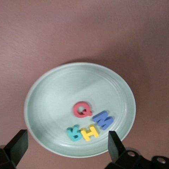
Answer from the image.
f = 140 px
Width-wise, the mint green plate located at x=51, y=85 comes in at twenty centimetres.
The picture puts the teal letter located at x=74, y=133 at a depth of twenty-eight centimetres.
